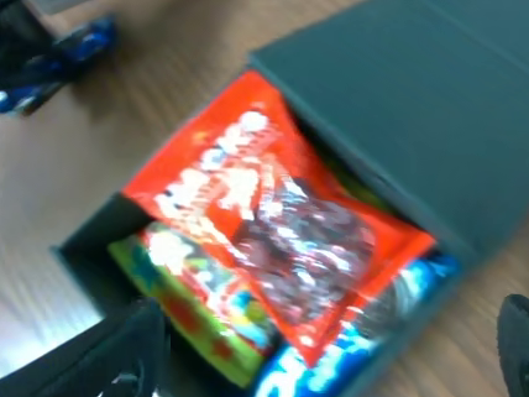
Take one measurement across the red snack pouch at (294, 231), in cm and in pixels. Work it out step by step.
Real size ≈ 16.0 cm
Opposite edges: (184, 126), (366, 300)
Apparent size = √((366 - 184)² + (300 - 126)²) = 252 px
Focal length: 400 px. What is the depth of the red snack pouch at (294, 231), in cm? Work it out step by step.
Distance = focal length · real size / apparent size = 400 · 16.0 / 252 = 25.4 cm
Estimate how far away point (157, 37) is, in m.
0.389
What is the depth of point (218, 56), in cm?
37.5
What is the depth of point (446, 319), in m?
0.290
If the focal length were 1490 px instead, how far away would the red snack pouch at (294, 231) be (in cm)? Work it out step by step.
Distance = focal length · real size / apparent size = 1490 · 16.0 / 252 = 94.6 cm
